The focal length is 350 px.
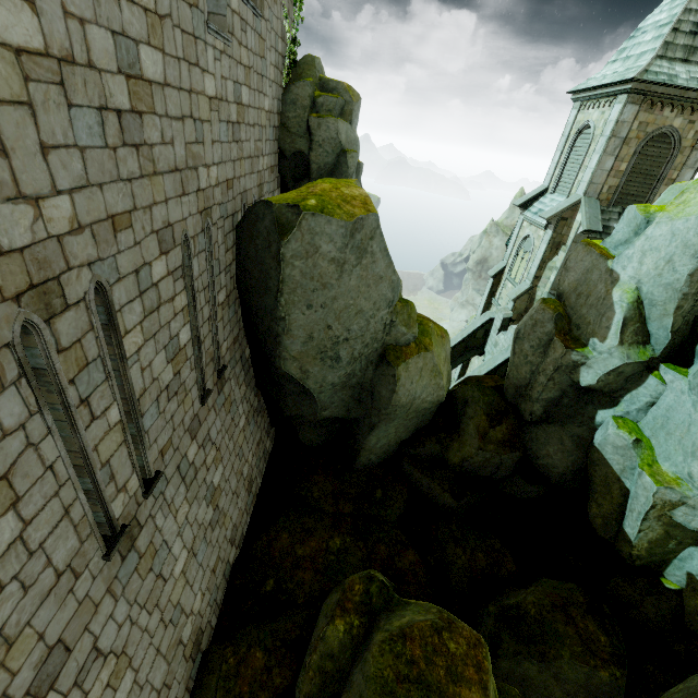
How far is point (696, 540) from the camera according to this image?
790 cm

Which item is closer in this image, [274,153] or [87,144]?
[87,144]

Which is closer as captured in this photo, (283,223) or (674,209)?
(283,223)

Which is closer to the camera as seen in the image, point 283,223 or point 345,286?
point 283,223

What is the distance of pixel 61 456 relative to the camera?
12.3ft

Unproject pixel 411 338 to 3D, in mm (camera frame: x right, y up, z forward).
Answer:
(1722, 285, 9586)

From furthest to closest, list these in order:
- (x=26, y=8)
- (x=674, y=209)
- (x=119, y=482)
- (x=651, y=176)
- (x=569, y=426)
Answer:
(x=651, y=176)
(x=569, y=426)
(x=674, y=209)
(x=119, y=482)
(x=26, y=8)

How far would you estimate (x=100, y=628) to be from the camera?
4734 millimetres

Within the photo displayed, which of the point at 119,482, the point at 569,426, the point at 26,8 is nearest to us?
the point at 26,8

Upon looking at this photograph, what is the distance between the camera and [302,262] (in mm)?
7016

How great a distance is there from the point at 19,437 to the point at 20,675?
2613 millimetres

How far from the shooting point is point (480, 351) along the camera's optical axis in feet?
76.2

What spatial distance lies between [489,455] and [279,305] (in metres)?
7.97

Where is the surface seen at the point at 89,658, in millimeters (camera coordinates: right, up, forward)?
(-3369, -4021, 4539)

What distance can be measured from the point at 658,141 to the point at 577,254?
44.2 ft

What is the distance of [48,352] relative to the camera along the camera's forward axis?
341 centimetres

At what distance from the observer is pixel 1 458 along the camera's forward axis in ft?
10.1

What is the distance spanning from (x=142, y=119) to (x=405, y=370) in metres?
7.35

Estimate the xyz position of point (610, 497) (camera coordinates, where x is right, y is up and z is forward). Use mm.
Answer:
(6742, -3842, 9008)

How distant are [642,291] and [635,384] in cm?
225

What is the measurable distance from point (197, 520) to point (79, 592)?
3.14m

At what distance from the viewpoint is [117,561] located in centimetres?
505

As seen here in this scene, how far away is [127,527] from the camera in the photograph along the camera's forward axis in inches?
202
